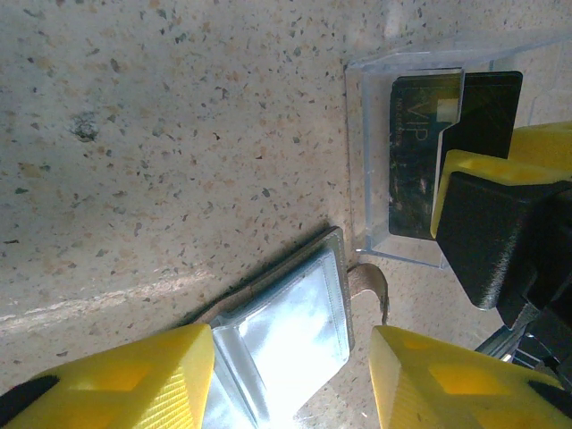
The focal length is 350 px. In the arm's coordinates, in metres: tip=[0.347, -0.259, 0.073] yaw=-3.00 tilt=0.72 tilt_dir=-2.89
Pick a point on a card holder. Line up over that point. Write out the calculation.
Card holder: at (286, 332)
Going straight down, the gripper lands at: (188, 256)
Error right in the picture ≈ 0.039 m
Error up in the picture ≈ -0.052 m
Picture right, in the arm's axes = (cos(yaw), sin(yaw)) = (cos(-3.00), sin(-3.00)) = (-0.990, -0.141)
Picture up, in the arm's axes = (-sin(yaw), cos(yaw)) = (0.141, -0.990)
Move = error right · picture right + error up · picture up = 0.039 · (-0.990, -0.141) + (-0.052) · (0.141, -0.990) = (-0.046, 0.046) m
Target = tip + move = (0.347, -0.259) + (-0.046, 0.046) = (0.301, -0.213) m
Length of the move = √((-0.046)² + 0.046²) = 0.065 m
Lined up to begin with (within 0.02 m)? 0.065 ≥ 0.02, so no
